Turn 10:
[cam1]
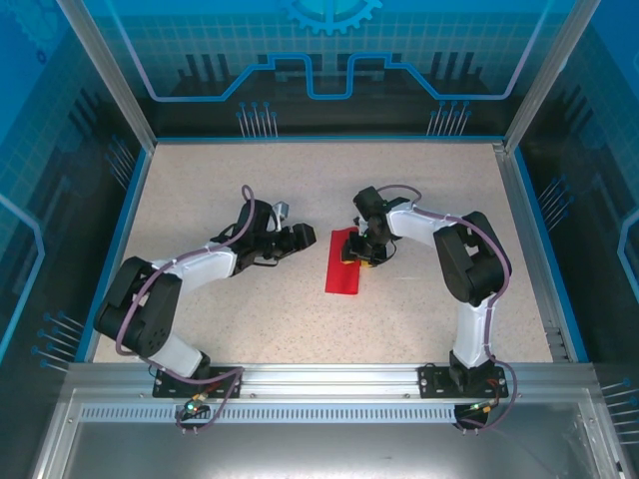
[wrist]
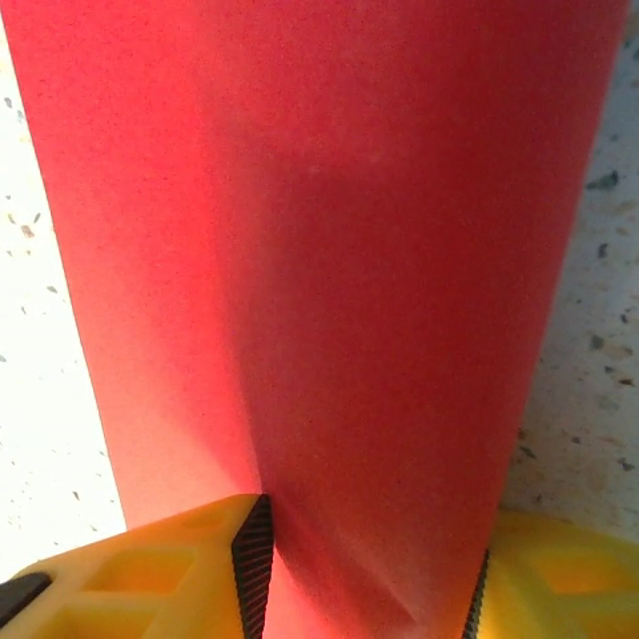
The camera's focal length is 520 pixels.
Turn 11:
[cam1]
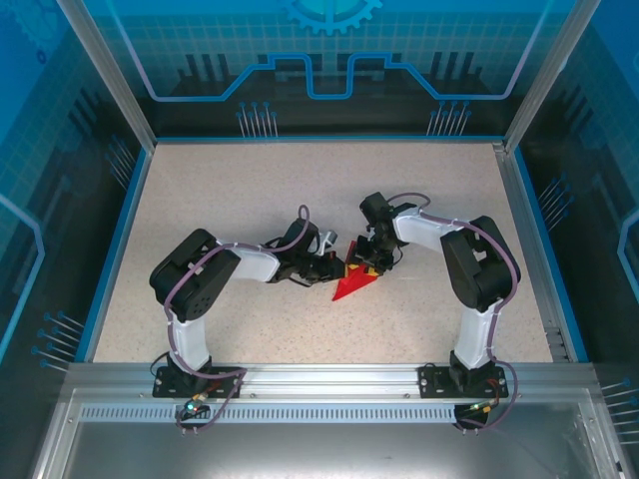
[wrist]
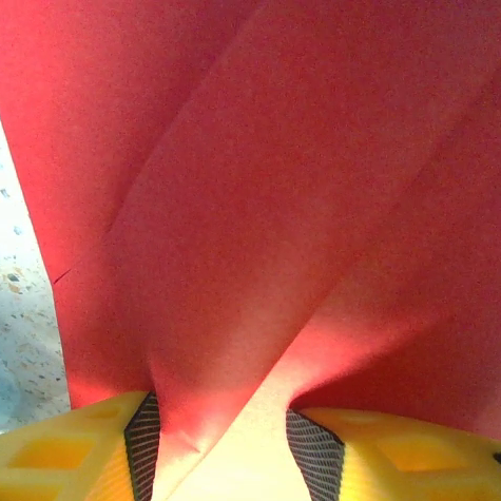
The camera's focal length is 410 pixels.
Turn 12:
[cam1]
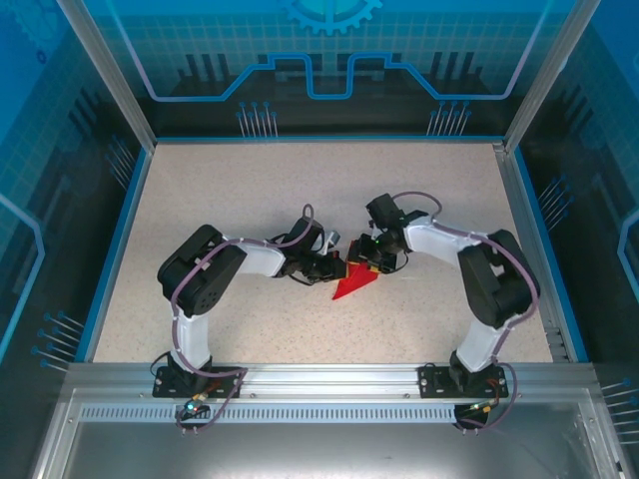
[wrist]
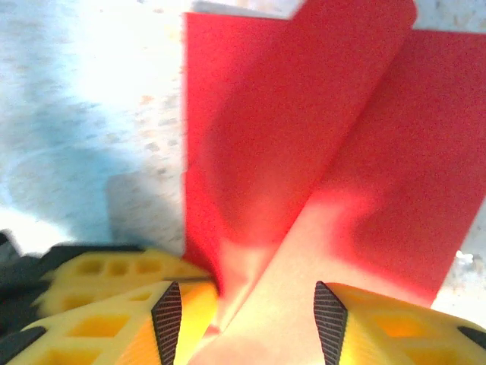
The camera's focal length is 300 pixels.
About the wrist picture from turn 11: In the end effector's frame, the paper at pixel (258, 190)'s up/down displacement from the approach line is 5cm up.
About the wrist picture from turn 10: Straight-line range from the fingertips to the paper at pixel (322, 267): 5cm.
